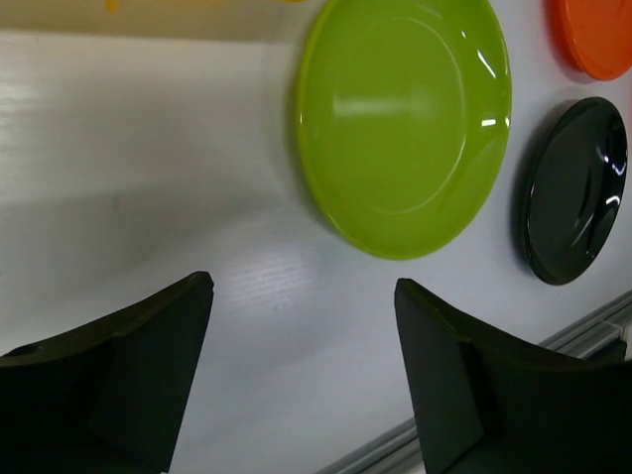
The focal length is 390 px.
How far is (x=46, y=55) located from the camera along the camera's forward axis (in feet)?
0.417

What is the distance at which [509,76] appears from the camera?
0.234 meters

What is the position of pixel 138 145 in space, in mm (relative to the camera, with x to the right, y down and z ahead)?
(-67, -35, 147)

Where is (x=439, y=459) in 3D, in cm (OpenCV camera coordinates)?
(3.1, 5.6, 9.6)

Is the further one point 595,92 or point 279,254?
point 595,92

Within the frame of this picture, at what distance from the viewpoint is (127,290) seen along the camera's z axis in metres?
0.156

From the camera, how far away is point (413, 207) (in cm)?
22.6

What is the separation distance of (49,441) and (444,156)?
0.732 feet

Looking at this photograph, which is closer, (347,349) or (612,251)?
(347,349)

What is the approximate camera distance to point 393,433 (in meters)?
0.270

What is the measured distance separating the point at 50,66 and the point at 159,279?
0.084 m

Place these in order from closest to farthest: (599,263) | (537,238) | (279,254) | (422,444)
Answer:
(422,444), (279,254), (537,238), (599,263)

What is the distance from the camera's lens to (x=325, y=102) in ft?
0.595

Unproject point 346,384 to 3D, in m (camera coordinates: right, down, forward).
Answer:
(0.019, 0.089, 0.234)

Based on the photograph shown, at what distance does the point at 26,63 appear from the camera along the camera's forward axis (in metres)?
0.125

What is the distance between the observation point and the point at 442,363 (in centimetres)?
9.3

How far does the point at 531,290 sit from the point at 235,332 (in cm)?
26.5

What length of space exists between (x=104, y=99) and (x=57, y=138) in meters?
0.021

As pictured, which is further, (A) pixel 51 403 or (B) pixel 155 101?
(B) pixel 155 101

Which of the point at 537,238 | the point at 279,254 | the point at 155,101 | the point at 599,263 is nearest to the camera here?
the point at 155,101

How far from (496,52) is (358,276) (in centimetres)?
15.3

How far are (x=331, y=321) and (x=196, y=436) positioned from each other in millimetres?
89

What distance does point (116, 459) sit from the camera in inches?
3.31
